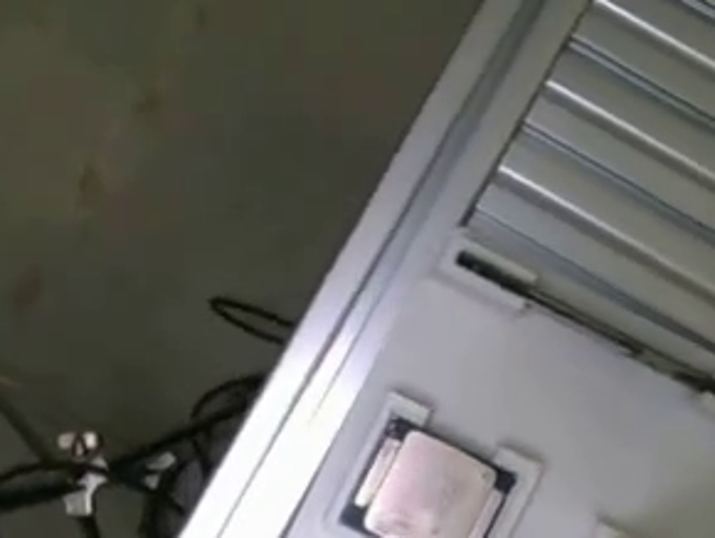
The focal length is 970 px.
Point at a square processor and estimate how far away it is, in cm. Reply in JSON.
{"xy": [427, 499], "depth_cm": 36.3}
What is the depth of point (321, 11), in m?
1.262
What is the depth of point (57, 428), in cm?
123.2
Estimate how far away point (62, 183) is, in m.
1.257
